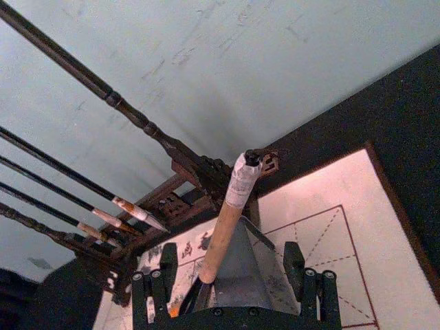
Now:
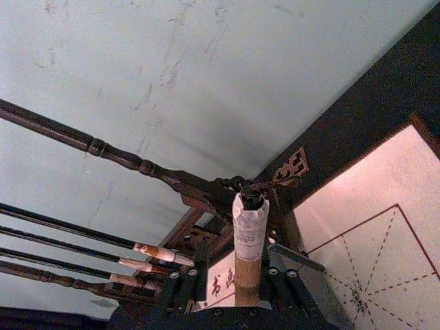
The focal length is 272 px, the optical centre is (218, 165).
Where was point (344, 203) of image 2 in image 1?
[301, 199]
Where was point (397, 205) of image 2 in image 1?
[340, 205]
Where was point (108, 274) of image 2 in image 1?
[77, 222]
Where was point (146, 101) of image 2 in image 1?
[154, 73]
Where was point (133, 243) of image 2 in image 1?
[113, 196]
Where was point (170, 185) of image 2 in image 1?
[166, 149]
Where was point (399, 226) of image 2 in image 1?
[338, 221]
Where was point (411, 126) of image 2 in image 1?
[364, 149]
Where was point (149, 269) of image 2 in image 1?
[118, 225]
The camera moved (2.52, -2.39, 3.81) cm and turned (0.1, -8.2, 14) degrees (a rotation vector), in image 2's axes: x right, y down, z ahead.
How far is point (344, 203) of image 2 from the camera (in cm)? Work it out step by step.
Match in image 1: (301, 199)
Lens distortion: small
With the camera's turn undone = (301, 199) rotated by (-0.1, 8.2, -14) degrees = (352, 174)
Shift in y = 174 - 203 = -29 px
Pixels from centre = 174 - 165 = 9 px
Depth = (focal length · move down - pixels from centre · move ahead) / shift = (272 · (-2.39) - 9 · 3.81) / (-29) = (-650.08 - 34.29) / (-29) = -684.37 / (-29) = 23.6 cm
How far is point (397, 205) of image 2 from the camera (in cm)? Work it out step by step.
Match in image 1: (340, 205)
Lens distortion: small
With the camera's turn undone = (340, 205) rotated by (-0.1, 8.2, -14) degrees = (397, 171)
Shift in y = 171 - 205 = -34 px
Pixels from centre = 171 - 165 = 6 px
Depth = (focal length · move down - pixels from centre · move ahead) / shift = (272 · (-2.39) - 6 · 3.81) / (-34) = (-650.08 - 22.86) / (-34) = -672.94 / (-34) = 19.8 cm
